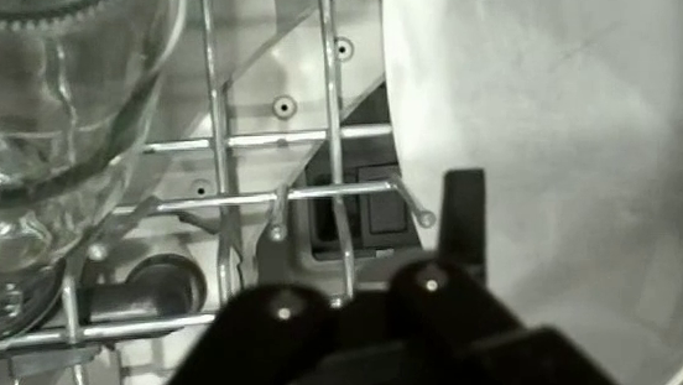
Q: whats closer to the camera the spot at pixel (506, 379) or the spot at pixel (442, 249)
[A] the spot at pixel (506, 379)
[B] the spot at pixel (442, 249)
A: [A]
Q: Please tell me whether the spot at pixel (303, 313) or the spot at pixel (348, 69) is farther from the camera.
[A] the spot at pixel (348, 69)
[B] the spot at pixel (303, 313)
A: [A]
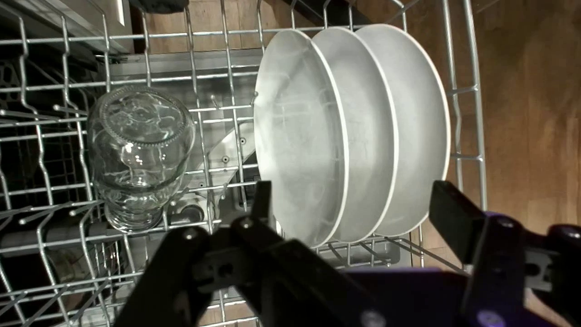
Q: whats closer to the camera the spot at pixel (362, 43) or the spot at pixel (531, 41)
[A] the spot at pixel (531, 41)
[B] the spot at pixel (362, 43)
A: [B]
Q: Please tell me whether the spot at pixel (376, 48) or the spot at pixel (505, 16) is farther from the camera.
[A] the spot at pixel (376, 48)
[B] the spot at pixel (505, 16)
A: [B]
